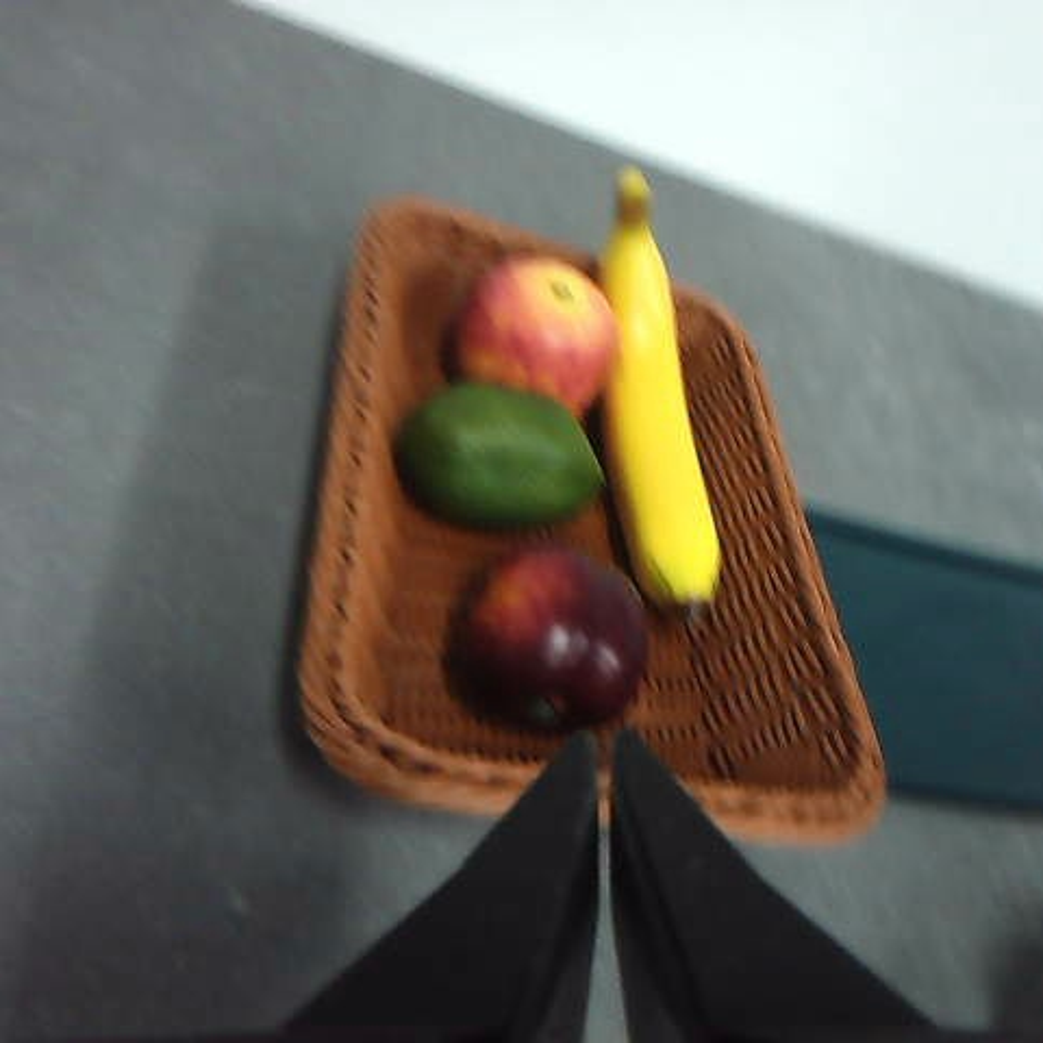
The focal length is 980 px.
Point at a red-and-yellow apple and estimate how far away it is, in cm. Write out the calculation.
Location: (535, 331)
Edges: (469, 303), (612, 353)
Size in pixels = sqrt((612 - 469)^2 + (353 - 303)^2) = 151 px
Physical size: about 6.3 cm
Depth = focal length * physical size / size in pixels = 980 * 6.3 / 151 = 40.9 cm
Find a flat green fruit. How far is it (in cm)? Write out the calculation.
Location: (503, 457)
Edges: (396, 457), (596, 457)
Size in pixels = 596 - 396 = 200 px
Physical size: about 7.7 cm
Depth = focal length * physical size / size in pixels = 980 * 7.7 / 200 = 37.7 cm
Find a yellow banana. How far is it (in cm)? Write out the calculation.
Location: (655, 405)
Edges: (606, 398), (682, 384)
Size in pixels = sqrt((682 - 606)^2 + (398 - 384)^2) = 77 px
Physical size: about 3.6 cm
Depth = focal length * physical size / size in pixels = 980 * 3.6 / 77 = 45.8 cm
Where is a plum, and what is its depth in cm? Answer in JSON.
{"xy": [553, 637], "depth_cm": 31.6}
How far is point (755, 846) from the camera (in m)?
0.373
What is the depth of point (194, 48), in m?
0.564
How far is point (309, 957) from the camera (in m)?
0.281
